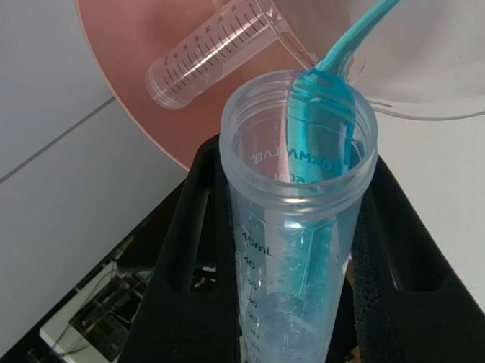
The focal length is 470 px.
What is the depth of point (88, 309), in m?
2.442
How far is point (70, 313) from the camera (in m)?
2.438
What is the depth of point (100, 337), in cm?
239.8
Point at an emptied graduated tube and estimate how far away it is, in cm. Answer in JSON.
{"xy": [233, 36], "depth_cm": 22.7}
